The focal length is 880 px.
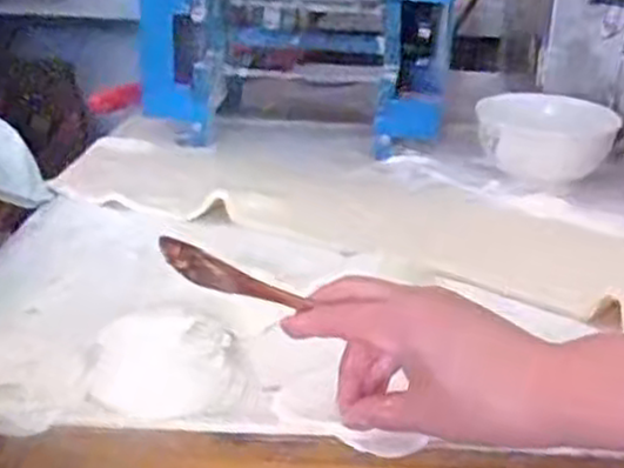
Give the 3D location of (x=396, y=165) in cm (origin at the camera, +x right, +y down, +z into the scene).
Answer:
(8.7, -7.1, 89.5)

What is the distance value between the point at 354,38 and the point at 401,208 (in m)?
0.250

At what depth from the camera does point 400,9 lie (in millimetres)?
885

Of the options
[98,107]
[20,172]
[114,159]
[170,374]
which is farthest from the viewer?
[98,107]

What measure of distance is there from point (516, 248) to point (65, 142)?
3.000ft

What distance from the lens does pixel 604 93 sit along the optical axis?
90.4 centimetres

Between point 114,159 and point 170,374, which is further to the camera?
point 114,159

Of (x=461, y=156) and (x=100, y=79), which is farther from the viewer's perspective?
(x=100, y=79)

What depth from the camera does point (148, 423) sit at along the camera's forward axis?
50.6 centimetres

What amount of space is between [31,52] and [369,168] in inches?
25.79

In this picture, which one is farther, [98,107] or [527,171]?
[98,107]

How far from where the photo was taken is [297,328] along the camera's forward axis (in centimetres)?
47.2

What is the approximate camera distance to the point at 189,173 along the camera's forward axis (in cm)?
84.7

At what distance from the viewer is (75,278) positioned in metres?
0.671

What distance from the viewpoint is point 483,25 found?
4.279 ft

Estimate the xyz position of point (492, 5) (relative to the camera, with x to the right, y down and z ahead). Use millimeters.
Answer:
(267, -337, 1281)

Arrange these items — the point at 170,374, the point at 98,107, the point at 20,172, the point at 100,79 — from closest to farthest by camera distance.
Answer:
the point at 170,374 < the point at 20,172 < the point at 98,107 < the point at 100,79

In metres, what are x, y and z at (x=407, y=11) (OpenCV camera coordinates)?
(0.099, -0.231, 0.906)

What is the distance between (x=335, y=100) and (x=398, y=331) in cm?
66.1

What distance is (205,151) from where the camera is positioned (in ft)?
2.999

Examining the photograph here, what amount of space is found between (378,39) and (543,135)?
219mm

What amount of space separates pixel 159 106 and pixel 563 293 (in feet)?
1.558

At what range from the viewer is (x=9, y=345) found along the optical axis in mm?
556
